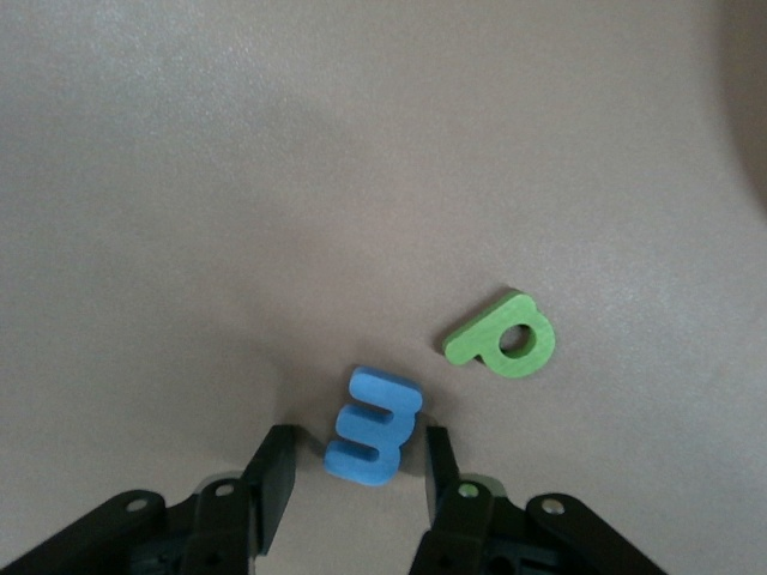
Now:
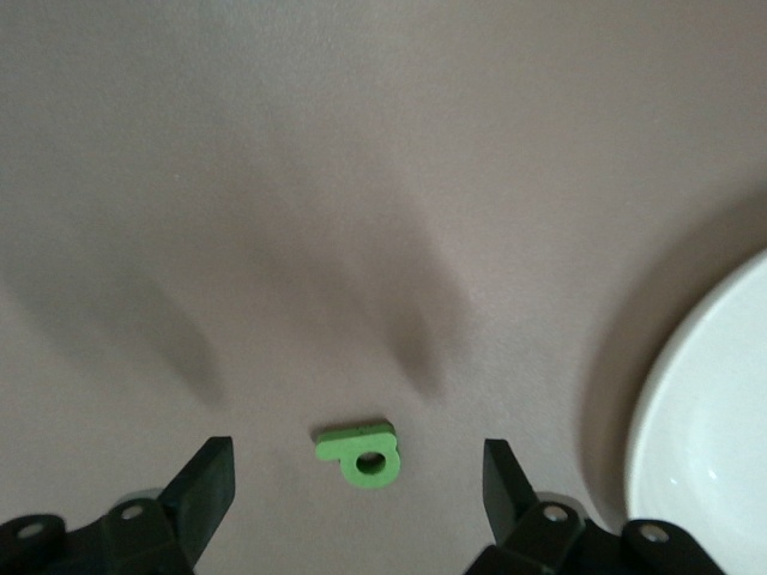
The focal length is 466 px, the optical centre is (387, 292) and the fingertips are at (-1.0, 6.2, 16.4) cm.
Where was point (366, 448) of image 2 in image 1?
[503, 325]
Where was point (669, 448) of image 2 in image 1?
out of view
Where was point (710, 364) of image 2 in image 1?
out of view
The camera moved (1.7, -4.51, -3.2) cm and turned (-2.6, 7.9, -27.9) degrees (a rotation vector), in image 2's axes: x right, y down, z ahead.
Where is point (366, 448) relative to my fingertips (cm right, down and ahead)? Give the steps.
In image 1: (503, 325)
Lens distortion: small
With the camera's turn undone = (503, 325) rotated by (2.6, -7.9, 27.9) degrees = (416, 338)
Parallax in y = 338 - 448 = -110 px
Pixels from centre = 338 - 292 = 46 px
Depth = (focal length * move down - pixels from centre * move ahead) / parallax = (466 * (-4.51) - 46 * (-3.2)) / (-110) = (-2101.66 - (-147.2)) / (-110) = -1954.46 / (-110) = 17.8 cm
Right of the camera = (x - centre x) * depth / focal length = (366 - 387) * 17.8 / 466 = -0.8 cm
Down from the camera = (y - centre y) * depth / focal length = (448 - 292) * 17.8 / 466 = 6.0 cm
From the fingertips = (right, down, depth) - fingertips = (-0.8, 6.0, 17.8) - (-1.0, 6.2, 16.4) = (0.2, -0.2, 1.4) cm
Is that point where the fingertips would close? maybe
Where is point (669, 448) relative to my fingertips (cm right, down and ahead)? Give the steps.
In image 1: out of view, so can't triangulate
Depth by eye: about 18.1 cm
Right of the camera: about 11.1 cm
Down from the camera: about 6.1 cm
From the fingertips = (right, down, depth) - fingertips = (11.1, 6.1, 18.1) - (-1.0, 6.2, 16.4) = (12.1, -0.1, 1.7) cm
Is that point where the fingertips would close? no
